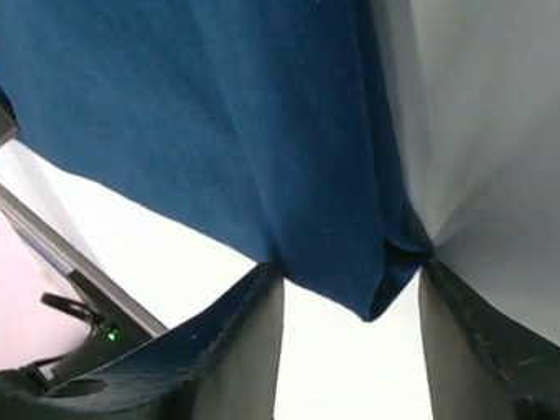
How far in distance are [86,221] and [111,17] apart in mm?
273

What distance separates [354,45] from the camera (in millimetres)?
122

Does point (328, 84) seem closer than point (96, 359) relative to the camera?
Yes

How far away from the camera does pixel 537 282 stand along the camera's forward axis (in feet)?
0.430

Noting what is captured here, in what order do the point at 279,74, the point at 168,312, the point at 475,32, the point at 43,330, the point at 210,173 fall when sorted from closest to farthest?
1. the point at 475,32
2. the point at 279,74
3. the point at 210,173
4. the point at 168,312
5. the point at 43,330

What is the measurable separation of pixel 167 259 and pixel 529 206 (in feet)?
0.800

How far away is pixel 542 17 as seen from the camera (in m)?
0.092

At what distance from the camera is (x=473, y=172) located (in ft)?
0.411

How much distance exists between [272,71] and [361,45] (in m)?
0.022

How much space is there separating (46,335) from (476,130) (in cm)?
83.5

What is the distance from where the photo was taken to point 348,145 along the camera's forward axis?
0.452 ft

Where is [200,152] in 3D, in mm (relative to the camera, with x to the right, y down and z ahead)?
(-24, -16, 187)

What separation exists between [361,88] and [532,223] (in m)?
0.044

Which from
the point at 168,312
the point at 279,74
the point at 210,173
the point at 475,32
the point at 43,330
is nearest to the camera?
the point at 475,32

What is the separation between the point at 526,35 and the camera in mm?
96

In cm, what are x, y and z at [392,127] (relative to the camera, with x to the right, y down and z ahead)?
(2.3, -1.7, 13.4)

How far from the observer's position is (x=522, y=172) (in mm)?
115

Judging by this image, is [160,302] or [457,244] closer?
[457,244]

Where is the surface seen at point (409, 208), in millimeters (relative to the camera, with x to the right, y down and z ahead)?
(29, 0, 146)

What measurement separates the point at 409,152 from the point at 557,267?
3.9cm

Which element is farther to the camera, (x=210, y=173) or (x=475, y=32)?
(x=210, y=173)

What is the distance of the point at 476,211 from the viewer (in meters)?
0.132

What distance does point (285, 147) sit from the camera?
0.491 ft
